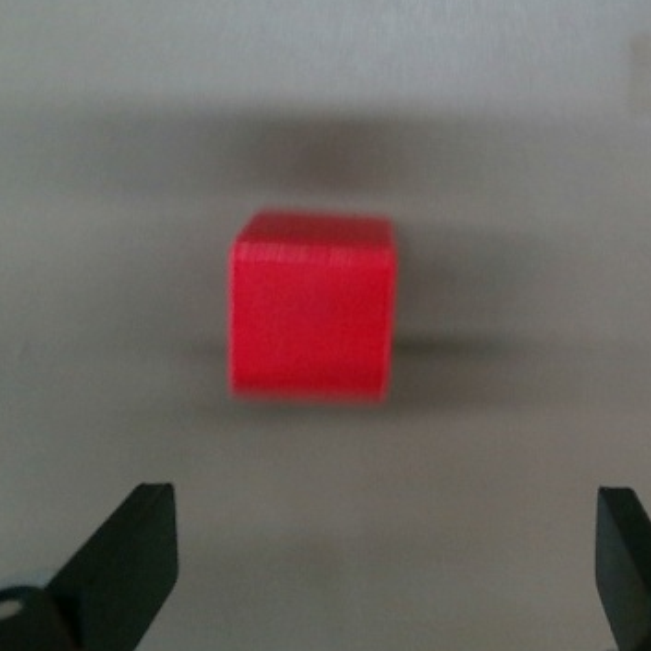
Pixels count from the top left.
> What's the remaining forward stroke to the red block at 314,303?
46 mm.
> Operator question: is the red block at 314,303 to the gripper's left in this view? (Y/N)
Y.
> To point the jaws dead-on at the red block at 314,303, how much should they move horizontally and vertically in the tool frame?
24 mm left, 38 mm up.
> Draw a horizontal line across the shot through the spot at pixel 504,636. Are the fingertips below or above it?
Above.
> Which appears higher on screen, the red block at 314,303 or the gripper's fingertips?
The red block at 314,303.
